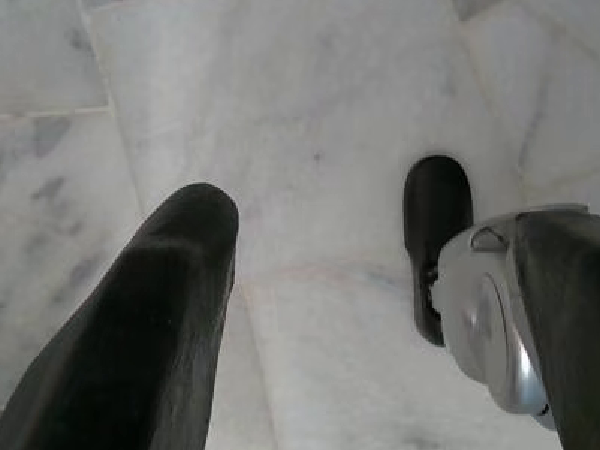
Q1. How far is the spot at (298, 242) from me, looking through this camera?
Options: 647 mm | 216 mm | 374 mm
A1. 647 mm

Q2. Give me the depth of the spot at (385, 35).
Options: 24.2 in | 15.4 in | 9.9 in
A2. 24.2 in

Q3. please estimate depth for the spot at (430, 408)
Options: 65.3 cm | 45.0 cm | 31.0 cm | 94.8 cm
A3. 65.3 cm

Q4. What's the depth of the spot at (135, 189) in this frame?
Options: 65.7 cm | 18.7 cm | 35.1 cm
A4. 65.7 cm

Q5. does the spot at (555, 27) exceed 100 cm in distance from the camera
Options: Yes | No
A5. No

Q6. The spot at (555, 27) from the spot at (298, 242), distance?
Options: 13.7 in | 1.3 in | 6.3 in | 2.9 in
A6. 13.7 in

